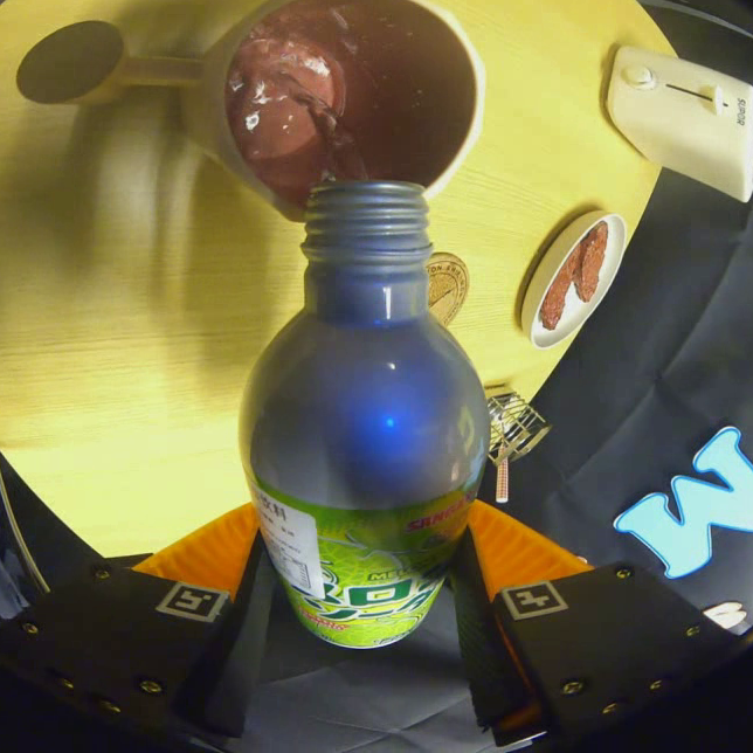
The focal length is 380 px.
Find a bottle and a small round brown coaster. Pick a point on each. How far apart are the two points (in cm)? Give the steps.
Bottle: at (361, 412), depth ≈ 7.3 cm
Small round brown coaster: at (444, 266), depth ≈ 28.7 cm
Difference in the image plane ≈ 10.8 cm
Depth difference = 28.7 − 7.3 = 21.4 cm
Total distance = √(difference in the image plane² + depth difference²) = √(10.8² + 21.4²) = 24.0 cm
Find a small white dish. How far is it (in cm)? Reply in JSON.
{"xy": [574, 312], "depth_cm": 43.7}
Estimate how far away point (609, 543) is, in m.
0.565
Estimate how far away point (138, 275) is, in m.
0.177
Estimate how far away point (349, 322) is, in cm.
8.1
